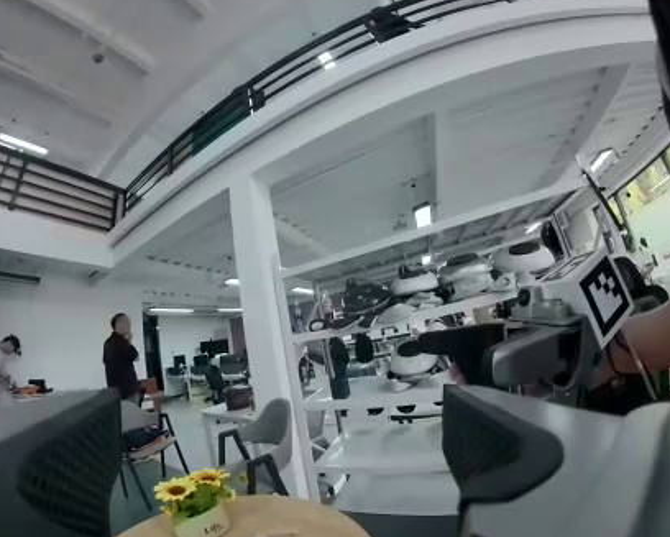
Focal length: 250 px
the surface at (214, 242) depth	3.19m
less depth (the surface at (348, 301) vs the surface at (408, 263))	The surface at (348, 301)
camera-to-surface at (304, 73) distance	2.01m
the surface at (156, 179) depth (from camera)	2.71m
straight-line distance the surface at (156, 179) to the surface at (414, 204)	3.52m
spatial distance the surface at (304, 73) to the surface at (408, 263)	2.00m
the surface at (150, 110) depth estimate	2.88m
